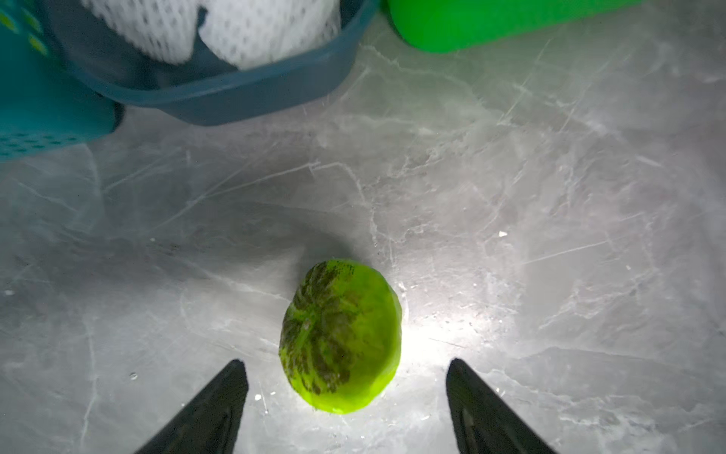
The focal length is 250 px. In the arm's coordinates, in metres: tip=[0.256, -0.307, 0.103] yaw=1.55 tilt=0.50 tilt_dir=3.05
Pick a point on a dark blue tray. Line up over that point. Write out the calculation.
Dark blue tray: pixel (208, 93)
Spot straight below the gripper: (350, 356)
Gap right in the image ~ -0.067 m
Gap up in the image ~ 0.112 m
Image right, in the arm's axes = (cos(yaw), sin(yaw)) = (cos(1.55), sin(1.55)) = (0.021, 1.000)
Image up, in the arm's axes = (-sin(yaw), cos(yaw)) = (-1.000, 0.021)
Move = gap right * image right + gap up * image up = -0.067 * (0.021, 1.000) + 0.112 * (-1.000, 0.021) = (-0.113, -0.065) m
New position = tip + move = (0.256, -0.307) + (-0.113, -0.065) = (0.143, -0.372) m
Length of the move = sqrt((-0.113)**2 + (-0.065)**2) = 0.130 m
Lined up already (within 0.02 m)? 0.130 >= 0.02, so no
